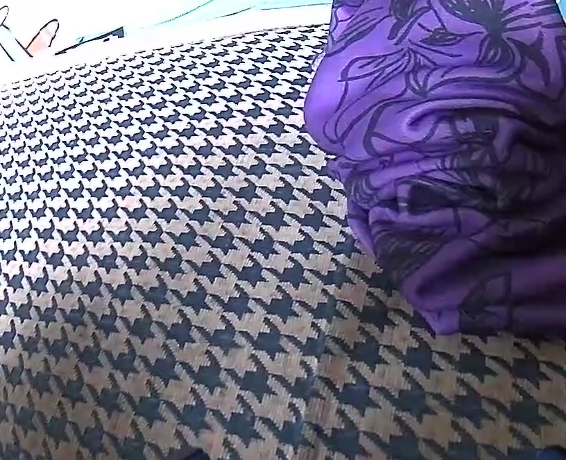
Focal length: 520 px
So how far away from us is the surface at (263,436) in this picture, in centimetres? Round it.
20 centimetres

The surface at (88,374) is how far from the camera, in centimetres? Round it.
24 centimetres

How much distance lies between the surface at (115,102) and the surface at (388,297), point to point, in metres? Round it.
0.34 metres

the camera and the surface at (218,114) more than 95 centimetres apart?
No

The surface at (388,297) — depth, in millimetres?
241 millimetres

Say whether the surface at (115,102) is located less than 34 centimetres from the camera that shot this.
No

